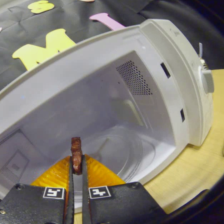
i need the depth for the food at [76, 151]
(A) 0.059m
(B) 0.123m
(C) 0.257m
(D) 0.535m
(B)

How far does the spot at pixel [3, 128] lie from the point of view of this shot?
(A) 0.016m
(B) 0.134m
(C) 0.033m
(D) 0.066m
(D)

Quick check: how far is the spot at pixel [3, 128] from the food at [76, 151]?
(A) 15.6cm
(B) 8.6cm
(B)

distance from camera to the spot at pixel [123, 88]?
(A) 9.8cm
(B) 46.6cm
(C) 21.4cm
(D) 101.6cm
(C)

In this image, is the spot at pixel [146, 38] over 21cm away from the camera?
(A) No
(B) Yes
(A)

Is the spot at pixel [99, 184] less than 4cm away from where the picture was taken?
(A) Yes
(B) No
(B)

